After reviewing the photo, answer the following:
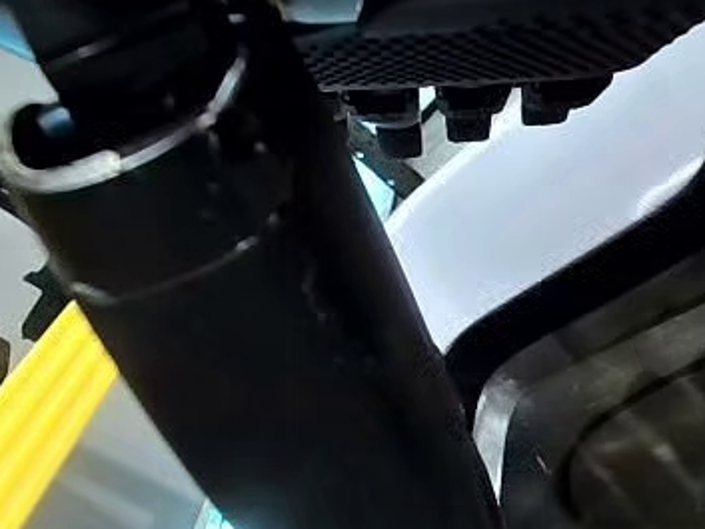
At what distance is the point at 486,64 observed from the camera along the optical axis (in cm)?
6.8

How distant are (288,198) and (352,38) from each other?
0.062 feet

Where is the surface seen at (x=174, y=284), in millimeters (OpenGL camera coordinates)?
(-16, -2, -55)

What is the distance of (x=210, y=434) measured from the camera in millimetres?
62

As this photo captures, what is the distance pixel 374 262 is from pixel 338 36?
0.023 meters

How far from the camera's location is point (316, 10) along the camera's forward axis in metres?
0.057

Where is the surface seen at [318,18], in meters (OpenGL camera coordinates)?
(-0.003, 0.023, -0.059)

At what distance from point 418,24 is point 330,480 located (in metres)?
0.048

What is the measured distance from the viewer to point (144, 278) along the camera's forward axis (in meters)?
0.055

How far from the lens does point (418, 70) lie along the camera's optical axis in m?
0.070

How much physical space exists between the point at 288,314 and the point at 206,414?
0.045 ft

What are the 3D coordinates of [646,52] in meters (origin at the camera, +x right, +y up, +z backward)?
(0.032, 0.023, -0.065)

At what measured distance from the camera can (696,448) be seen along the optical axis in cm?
13.9

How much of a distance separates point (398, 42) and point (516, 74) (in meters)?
0.017

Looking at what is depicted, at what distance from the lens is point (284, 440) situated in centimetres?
6.2

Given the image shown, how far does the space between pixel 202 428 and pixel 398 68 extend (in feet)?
0.146

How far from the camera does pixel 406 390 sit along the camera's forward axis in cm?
6.4

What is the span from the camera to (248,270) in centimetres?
5.5
